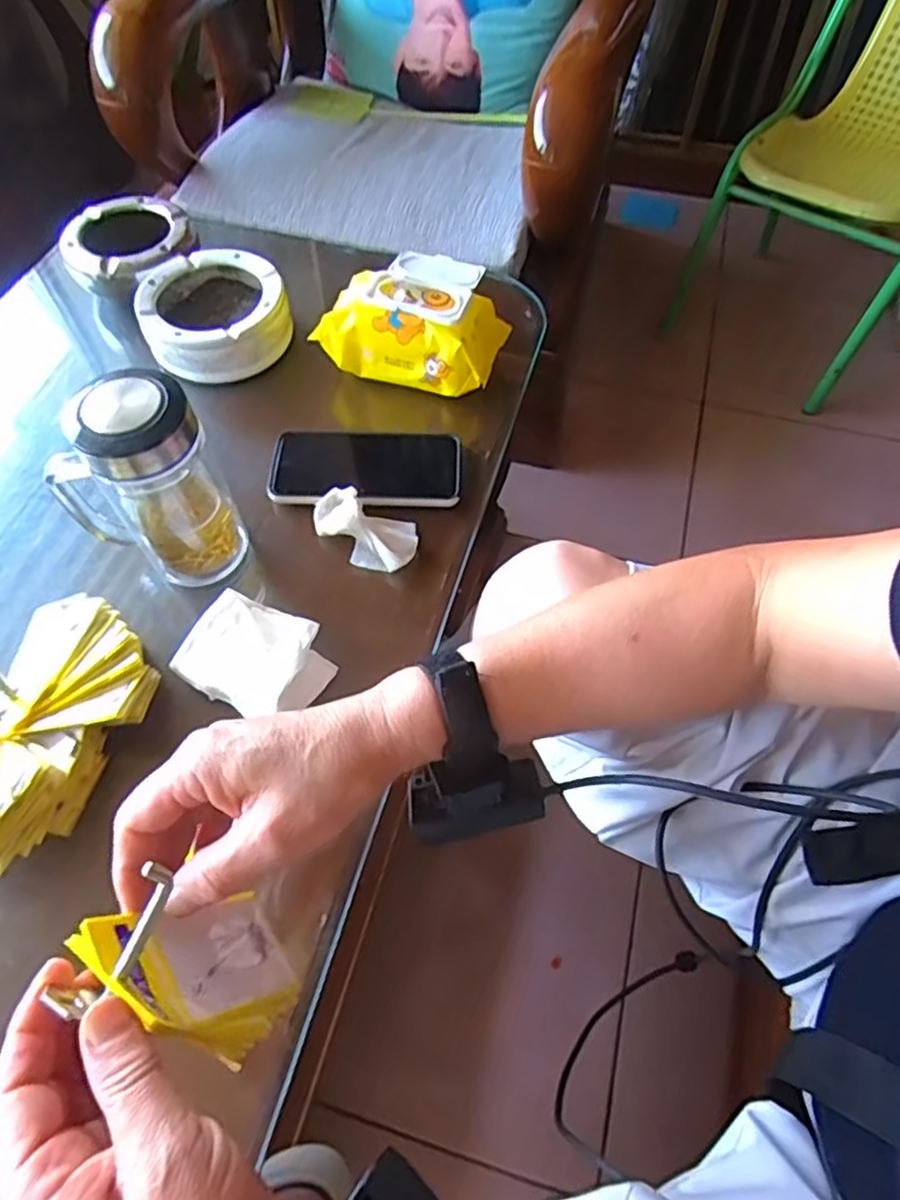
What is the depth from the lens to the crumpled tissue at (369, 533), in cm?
55.6
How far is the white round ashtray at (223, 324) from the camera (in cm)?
67.2
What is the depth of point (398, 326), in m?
0.618
